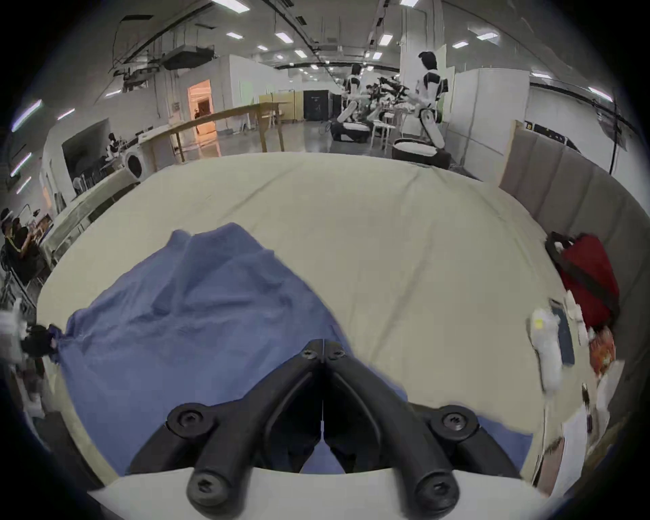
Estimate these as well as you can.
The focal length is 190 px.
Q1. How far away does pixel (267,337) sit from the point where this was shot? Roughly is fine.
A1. 17 cm, roughly.

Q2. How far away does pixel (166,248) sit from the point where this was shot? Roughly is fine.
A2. 29 cm, roughly.

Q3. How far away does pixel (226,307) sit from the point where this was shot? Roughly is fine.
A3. 19 cm, roughly.

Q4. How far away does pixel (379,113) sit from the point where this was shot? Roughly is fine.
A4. 343 cm, roughly.

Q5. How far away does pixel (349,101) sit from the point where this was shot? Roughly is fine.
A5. 259 cm, roughly.

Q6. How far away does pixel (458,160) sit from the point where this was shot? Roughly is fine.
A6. 235 cm, roughly.

